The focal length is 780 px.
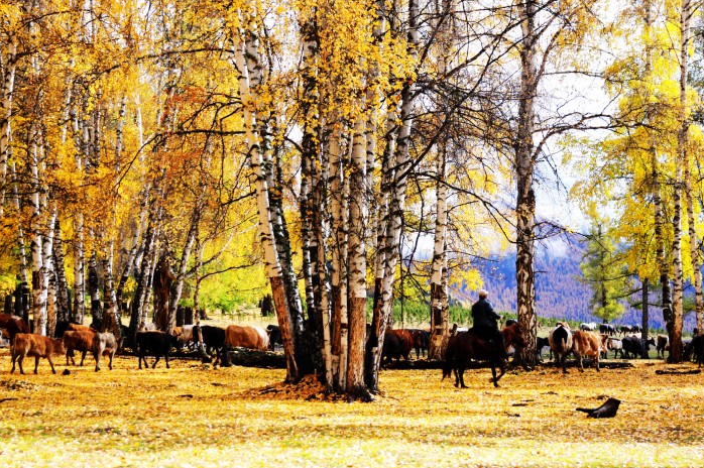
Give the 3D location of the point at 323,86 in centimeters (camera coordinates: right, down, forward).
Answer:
(-45, -231, 1218)

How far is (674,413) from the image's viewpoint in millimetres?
12382

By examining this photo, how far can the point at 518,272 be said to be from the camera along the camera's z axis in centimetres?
2088

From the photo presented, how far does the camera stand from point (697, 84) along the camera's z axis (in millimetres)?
37701

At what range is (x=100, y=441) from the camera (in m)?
8.70

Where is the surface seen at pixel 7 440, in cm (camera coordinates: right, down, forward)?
(-377, 226, 863)

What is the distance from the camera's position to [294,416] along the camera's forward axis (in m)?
11.2

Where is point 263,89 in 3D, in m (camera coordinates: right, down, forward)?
(-1.38, -2.27, 12.24)

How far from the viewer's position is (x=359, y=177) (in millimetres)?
12795

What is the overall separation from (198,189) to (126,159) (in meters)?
3.54

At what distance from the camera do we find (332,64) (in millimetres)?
11785

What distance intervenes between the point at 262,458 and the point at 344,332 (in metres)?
5.52

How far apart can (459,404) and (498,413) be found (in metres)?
1.25

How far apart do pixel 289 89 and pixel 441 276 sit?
36.8 ft

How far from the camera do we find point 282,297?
46.7 feet

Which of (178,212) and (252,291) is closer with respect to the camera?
(178,212)

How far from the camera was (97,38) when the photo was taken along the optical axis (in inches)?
759

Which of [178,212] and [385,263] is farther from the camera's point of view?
[178,212]

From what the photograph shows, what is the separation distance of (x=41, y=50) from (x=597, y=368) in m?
17.4

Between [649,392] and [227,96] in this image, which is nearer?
[227,96]

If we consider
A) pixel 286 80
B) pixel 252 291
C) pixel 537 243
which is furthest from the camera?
pixel 252 291

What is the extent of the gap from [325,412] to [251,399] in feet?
7.16

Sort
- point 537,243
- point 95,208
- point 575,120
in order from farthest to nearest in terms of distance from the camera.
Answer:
1. point 95,208
2. point 537,243
3. point 575,120
